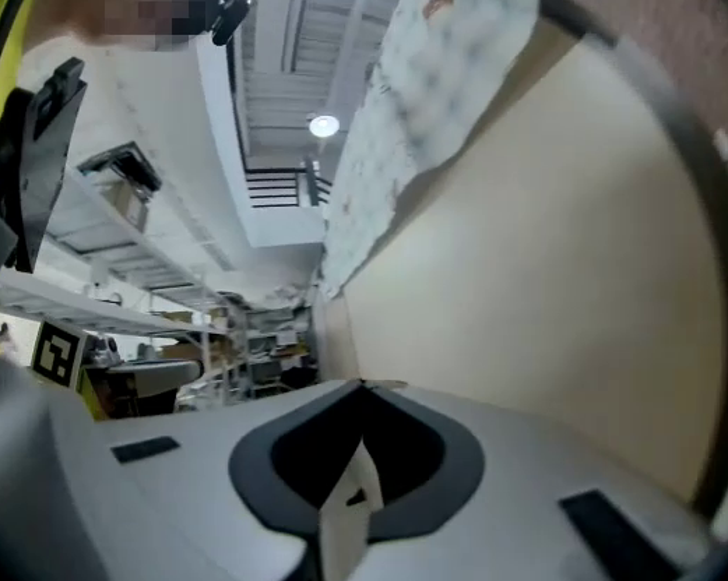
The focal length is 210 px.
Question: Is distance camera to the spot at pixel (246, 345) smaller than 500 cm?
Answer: Yes

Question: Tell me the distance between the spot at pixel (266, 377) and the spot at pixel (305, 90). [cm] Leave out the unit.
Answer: 517.7

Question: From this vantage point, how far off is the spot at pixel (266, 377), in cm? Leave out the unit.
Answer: 311.8

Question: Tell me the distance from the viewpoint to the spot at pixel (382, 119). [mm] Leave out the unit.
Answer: 348

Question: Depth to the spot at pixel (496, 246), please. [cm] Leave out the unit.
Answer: 21.3

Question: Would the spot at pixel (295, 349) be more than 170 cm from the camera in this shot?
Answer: Yes

